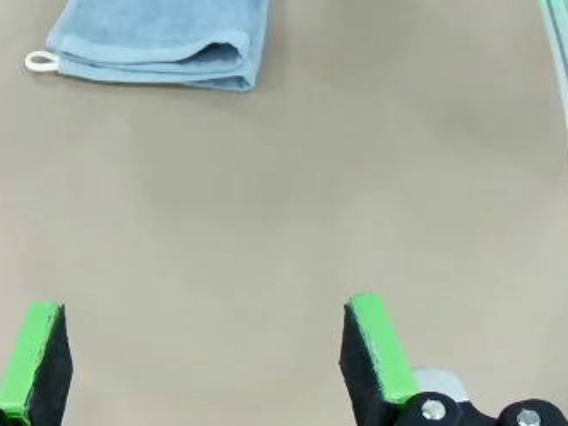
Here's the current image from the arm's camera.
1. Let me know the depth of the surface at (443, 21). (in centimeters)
It's roughly 53.8 cm from the lens.
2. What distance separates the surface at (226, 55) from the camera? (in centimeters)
Looks like 49.8 cm.
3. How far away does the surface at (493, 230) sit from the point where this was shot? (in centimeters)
The camera is 45.1 cm from the surface at (493, 230).
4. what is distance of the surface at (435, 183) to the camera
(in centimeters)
46.5 cm.
